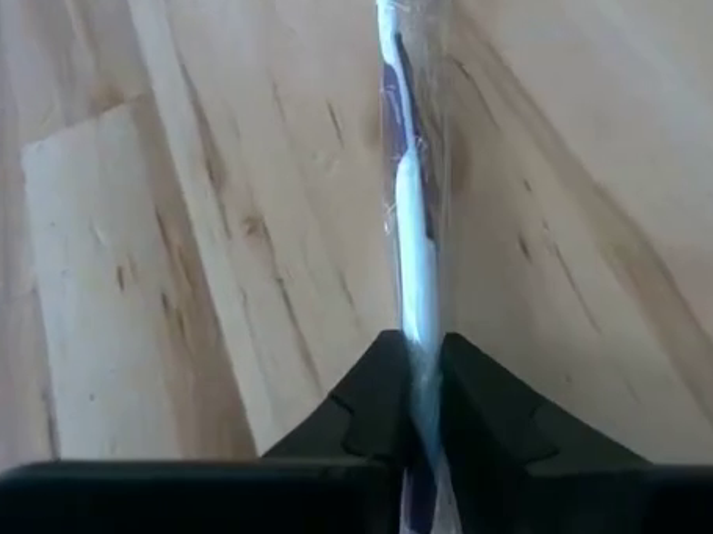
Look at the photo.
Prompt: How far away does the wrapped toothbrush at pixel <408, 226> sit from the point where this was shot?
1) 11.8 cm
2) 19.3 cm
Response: 1) 11.8 cm

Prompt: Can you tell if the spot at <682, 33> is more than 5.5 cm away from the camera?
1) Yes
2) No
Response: 1) Yes

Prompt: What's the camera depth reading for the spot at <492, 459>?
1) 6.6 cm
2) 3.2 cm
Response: 1) 6.6 cm

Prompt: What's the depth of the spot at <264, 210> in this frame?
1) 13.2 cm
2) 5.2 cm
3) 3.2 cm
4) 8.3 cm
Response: 1) 13.2 cm

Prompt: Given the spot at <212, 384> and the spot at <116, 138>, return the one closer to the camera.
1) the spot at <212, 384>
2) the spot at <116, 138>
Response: 1) the spot at <212, 384>

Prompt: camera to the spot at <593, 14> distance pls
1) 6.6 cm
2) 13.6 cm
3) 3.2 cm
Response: 2) 13.6 cm

